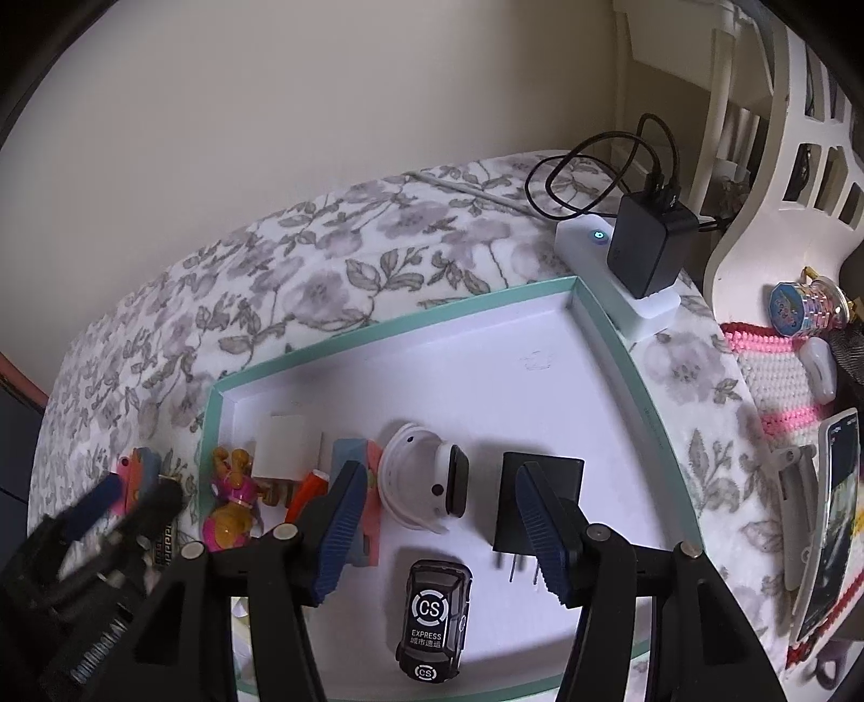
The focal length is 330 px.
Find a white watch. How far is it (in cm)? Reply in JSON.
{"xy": [432, 476], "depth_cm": 15.8}
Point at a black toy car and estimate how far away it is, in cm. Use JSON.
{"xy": [432, 621], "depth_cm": 12.6}
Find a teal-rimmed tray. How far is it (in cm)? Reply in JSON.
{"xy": [395, 324], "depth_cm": 21.9}
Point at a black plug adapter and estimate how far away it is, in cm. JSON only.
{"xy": [564, 480], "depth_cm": 14.8}
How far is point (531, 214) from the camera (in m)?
0.290
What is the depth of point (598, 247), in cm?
22.1
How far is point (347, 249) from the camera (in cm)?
31.2
